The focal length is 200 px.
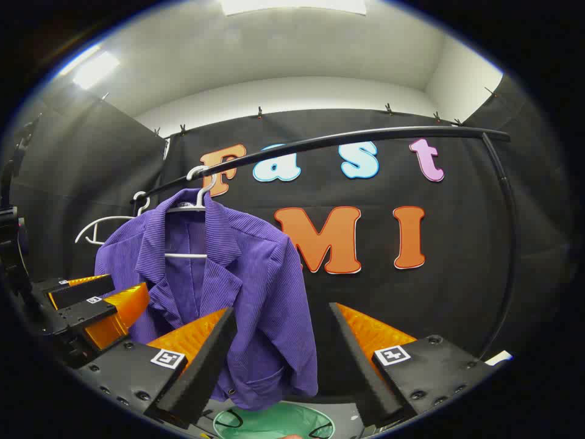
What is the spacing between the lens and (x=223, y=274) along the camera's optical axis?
1.054ft

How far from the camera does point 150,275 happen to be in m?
0.255

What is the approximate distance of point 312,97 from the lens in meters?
1.195

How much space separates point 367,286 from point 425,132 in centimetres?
76.5

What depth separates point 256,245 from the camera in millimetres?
361

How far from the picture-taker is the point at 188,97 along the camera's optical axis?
143.4 cm

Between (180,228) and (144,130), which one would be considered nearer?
(180,228)

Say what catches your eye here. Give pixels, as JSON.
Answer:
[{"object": "green hamper", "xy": [270, 422]}]

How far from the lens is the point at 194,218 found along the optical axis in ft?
1.210

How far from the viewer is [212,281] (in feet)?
1.038

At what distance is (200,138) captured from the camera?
1.098 m

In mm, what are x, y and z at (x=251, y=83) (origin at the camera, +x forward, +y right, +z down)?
(1384, -354, -1458)

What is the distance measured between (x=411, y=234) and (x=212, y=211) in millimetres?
867

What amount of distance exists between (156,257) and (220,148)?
98.2 centimetres

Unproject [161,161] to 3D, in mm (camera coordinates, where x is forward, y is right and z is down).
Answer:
(1059, -878, -460)

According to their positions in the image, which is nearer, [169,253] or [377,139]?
[377,139]

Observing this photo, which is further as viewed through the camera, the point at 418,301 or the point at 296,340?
the point at 418,301

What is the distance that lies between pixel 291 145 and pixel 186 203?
0.798 ft
